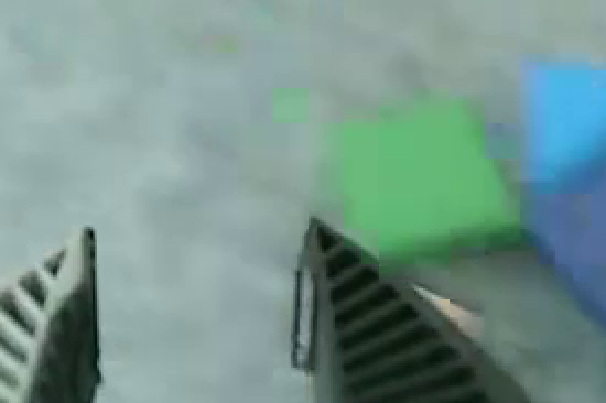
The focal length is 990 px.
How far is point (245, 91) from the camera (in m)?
0.238
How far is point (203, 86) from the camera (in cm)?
24.0
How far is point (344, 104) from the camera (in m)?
0.231
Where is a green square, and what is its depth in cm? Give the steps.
Pixel: (424, 177)
Edges: (339, 201), (496, 166)
Apparent size = √((496 − 339)² + (201 − 166)²) = 161 px
Real size ≈ 3.3 cm
Distance = focal length × real size / apparent size = 990 × 3.3 / 161 = 20.3 cm
